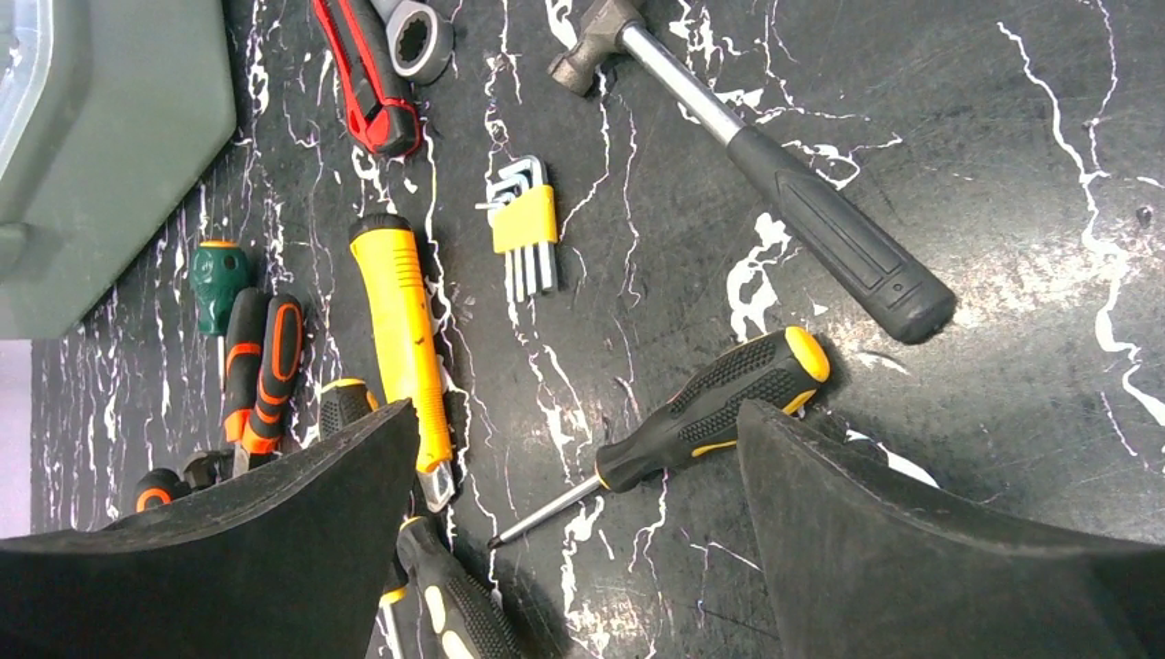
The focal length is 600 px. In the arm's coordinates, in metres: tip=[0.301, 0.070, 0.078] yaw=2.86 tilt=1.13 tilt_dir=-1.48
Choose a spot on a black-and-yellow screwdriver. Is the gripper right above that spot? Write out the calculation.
Black-and-yellow screwdriver: pixel (716, 404)
Going straight down, the gripper lands at: (666, 411)
Gap right in the picture ≈ 0.018 m
Gap up in the picture ≈ 0.002 m
Picture right, in the arm's axes = (cos(yaw), sin(yaw)) = (cos(2.86), sin(2.86)) = (-0.961, 0.278)
Picture up, in the arm's axes = (-sin(yaw), cos(yaw)) = (-0.278, -0.961)
Move = gap right × picture right + gap up × picture up = 0.018 × (-0.961, 0.278) + 0.002 × (-0.278, -0.961) = (-0.018, 0.003) m
Goal = tip + move = (0.301, 0.070) + (-0.018, 0.003) = (0.283, 0.073) m
Length of the move = √((-0.018)² + 0.003²) = 0.018 m
Lined up (within 0.02 m)? 0.018 < 0.02, so yes
